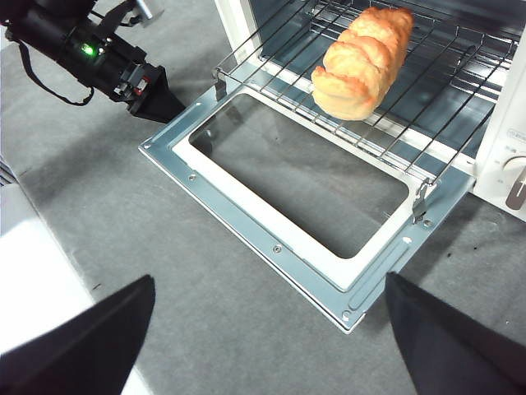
Operator: Give me the fingertip distance to the white strip at (33,281). Tell me briefly.
Robot: The gap is 14.6 inches.
